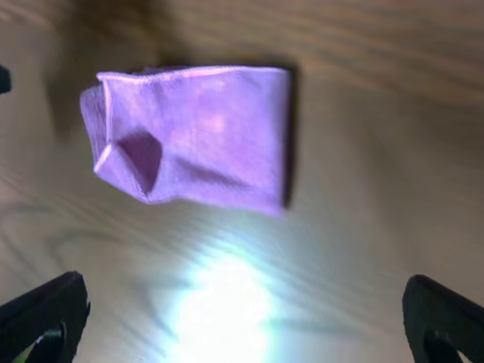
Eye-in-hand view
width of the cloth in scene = 10 cm.
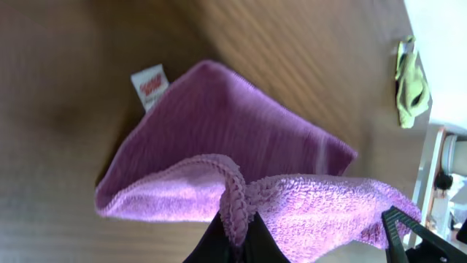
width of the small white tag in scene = 2 cm.
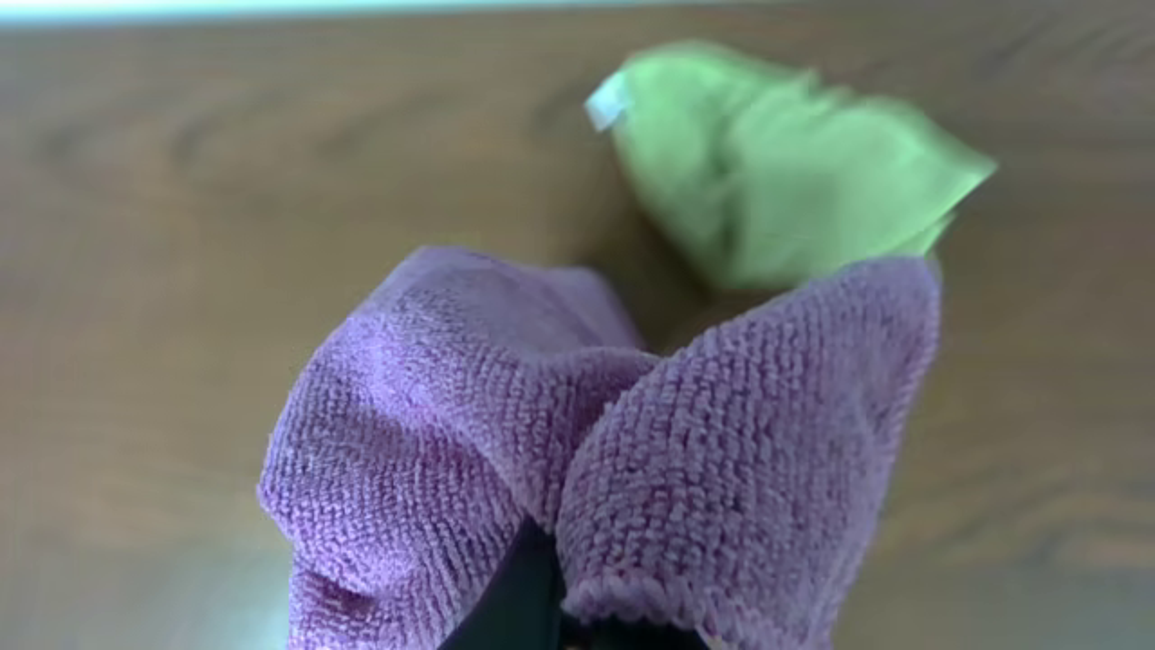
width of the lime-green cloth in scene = 13 cm.
